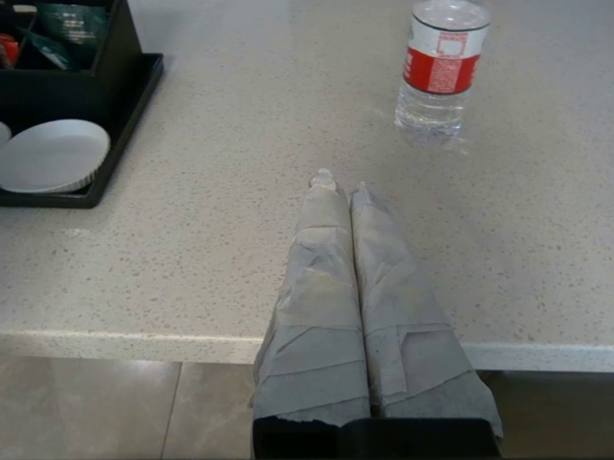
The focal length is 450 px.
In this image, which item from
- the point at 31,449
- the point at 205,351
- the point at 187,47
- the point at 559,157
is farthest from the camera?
the point at 31,449

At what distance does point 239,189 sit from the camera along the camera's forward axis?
15.93 inches

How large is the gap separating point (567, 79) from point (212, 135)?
413 millimetres

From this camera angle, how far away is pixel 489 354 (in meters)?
0.313

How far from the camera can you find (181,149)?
440 mm

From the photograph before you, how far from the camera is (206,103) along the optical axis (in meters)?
0.487

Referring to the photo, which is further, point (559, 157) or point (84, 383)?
point (84, 383)

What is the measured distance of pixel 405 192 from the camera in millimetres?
400

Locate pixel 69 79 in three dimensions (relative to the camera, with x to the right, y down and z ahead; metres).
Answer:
(-0.226, -0.143, 0.421)

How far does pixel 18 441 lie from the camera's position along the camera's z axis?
3.373 feet

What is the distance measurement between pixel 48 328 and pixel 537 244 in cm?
38.2

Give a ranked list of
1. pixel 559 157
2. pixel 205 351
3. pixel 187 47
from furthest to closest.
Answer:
pixel 187 47 → pixel 559 157 → pixel 205 351

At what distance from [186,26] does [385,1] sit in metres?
0.281

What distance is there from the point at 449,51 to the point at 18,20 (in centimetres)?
43.6

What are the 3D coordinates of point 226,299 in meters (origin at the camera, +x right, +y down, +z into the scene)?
(-0.061, 0.052, 0.332)

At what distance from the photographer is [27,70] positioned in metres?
0.416

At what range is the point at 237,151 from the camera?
1.433 ft

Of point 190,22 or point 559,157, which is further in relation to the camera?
point 190,22

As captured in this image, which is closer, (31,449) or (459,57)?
(459,57)

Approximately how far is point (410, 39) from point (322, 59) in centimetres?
16.7

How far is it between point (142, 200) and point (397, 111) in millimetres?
262

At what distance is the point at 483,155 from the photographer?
1.418 ft

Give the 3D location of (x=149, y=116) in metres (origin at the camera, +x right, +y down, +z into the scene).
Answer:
(-0.168, -0.121, 0.475)
